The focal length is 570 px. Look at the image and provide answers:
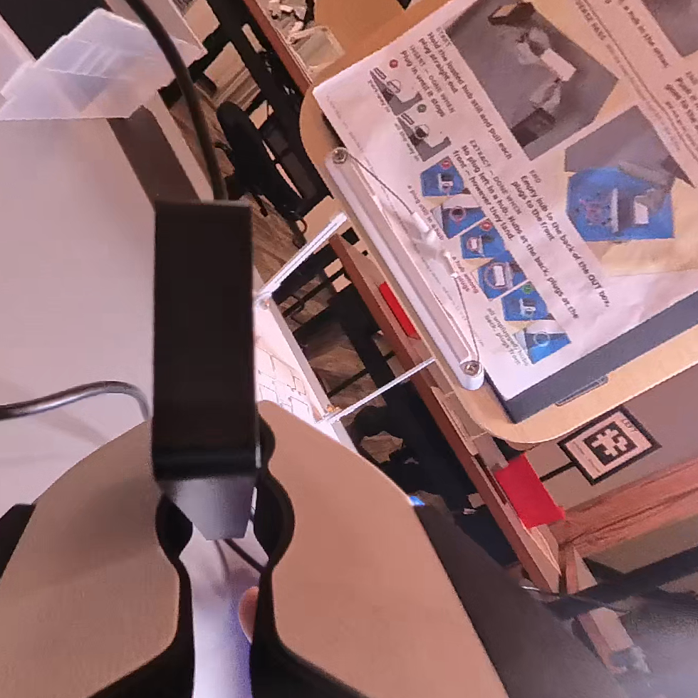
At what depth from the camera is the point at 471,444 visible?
1747mm

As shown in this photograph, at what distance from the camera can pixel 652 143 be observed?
50.0 cm

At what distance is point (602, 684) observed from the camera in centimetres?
6.9

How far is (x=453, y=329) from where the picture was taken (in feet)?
1.50

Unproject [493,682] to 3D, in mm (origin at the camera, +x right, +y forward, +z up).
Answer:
(17, 67, -40)

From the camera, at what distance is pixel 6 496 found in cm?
20.4

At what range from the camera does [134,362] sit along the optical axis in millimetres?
352

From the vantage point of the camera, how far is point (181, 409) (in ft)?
0.21

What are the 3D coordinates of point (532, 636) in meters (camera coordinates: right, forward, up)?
(0.023, 0.075, -0.037)

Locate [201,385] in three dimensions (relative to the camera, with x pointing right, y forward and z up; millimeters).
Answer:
(-17, 65, -4)

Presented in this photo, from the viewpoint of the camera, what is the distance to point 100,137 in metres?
0.52

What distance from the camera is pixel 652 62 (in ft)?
1.67

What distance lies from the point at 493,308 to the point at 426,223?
0.08 metres
